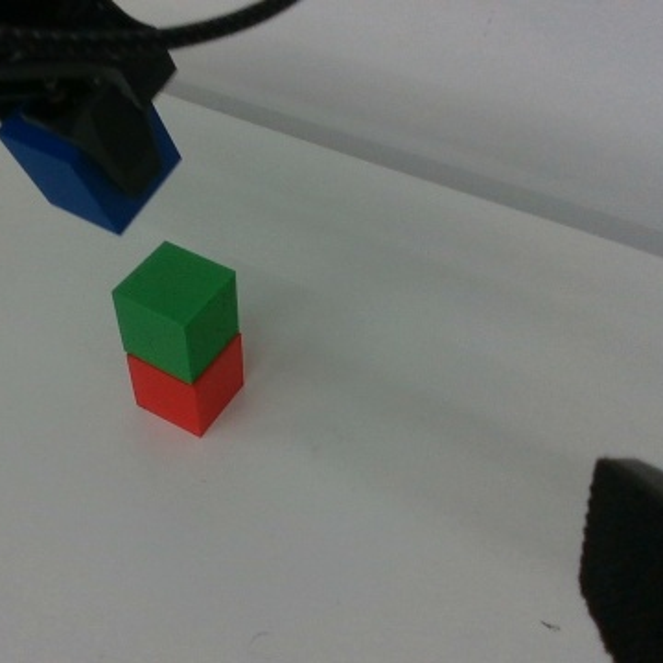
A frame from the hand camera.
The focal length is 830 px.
Am I right that the green cube at (175, 295) is wider than 0.04m? Answer yes or no.
Answer:
yes
Tell me the distance from the camera to the green cube at (175, 295). Report lengths in m. Roughly is fine. Use a full sentence.
Answer:
The distance from the camera to the green cube at (175, 295) is 0.45m.
